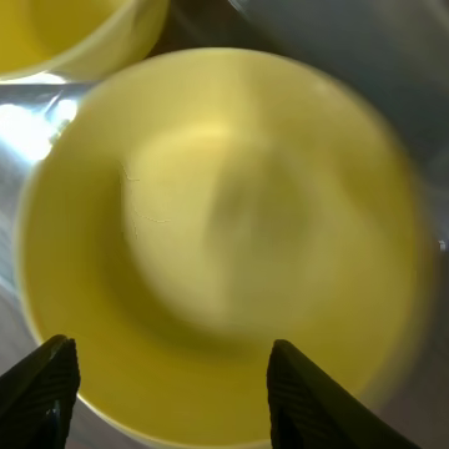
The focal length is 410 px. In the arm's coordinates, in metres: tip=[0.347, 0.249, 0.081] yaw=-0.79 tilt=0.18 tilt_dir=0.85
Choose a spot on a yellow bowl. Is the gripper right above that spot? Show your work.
Yellow bowl: at (25, 39)
Spot straight below the gripper: (170, 254)
Gap right in the image ≈ -0.056 m
Gap up in the image ≈ 0.088 m
Image right, in the arm's axes = (cos(yaw), sin(yaw)) = (cos(-0.79), sin(-0.79)) = (0.704, -0.710)
Image up, in the arm's axes = (-sin(yaw), cos(yaw)) = (0.710, 0.704)
Move = gap right × image right + gap up × image up = -0.056 × (0.704, -0.710) + 0.088 × (0.710, 0.704) = (0.023, 0.102) m
Target = tip + move = (0.347, 0.249) + (0.023, 0.102) = (0.370, 0.351) m
Length of the move = √(0.023² + 0.102²) = 0.105 m
Lined up (within 0.02 m)? 0.105 ≥ 0.02, so no
